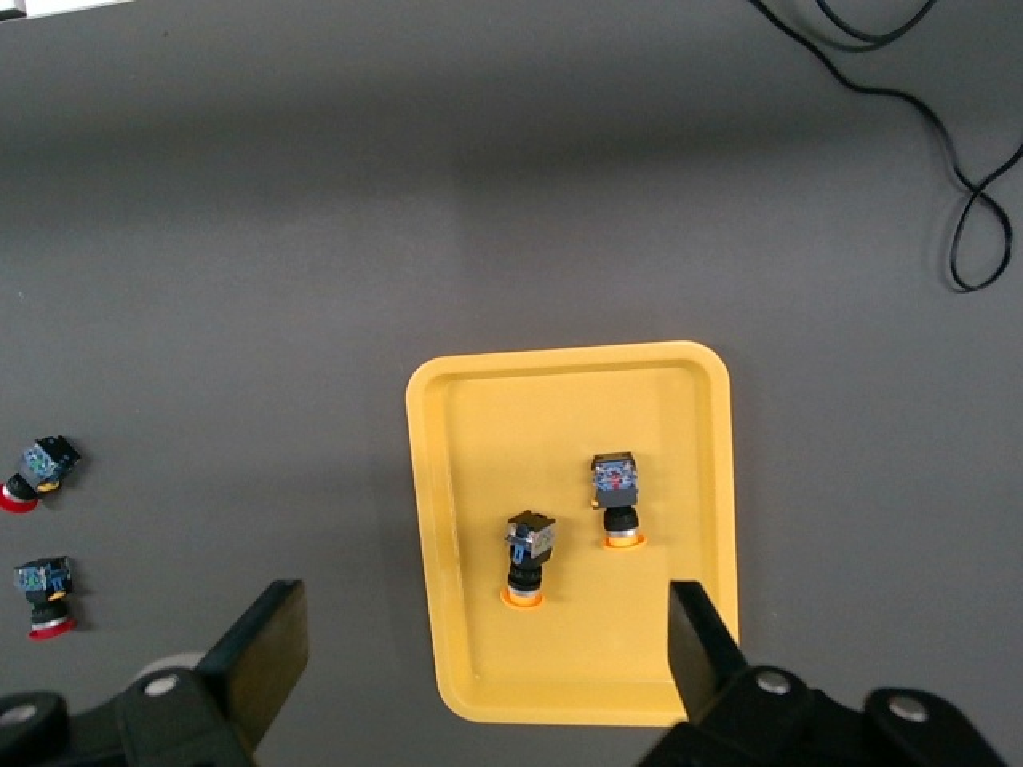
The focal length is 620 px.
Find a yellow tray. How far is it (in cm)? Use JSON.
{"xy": [509, 430], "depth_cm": 54.5}
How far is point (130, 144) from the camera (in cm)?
57.0
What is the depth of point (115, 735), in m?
0.10
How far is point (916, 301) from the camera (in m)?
0.48
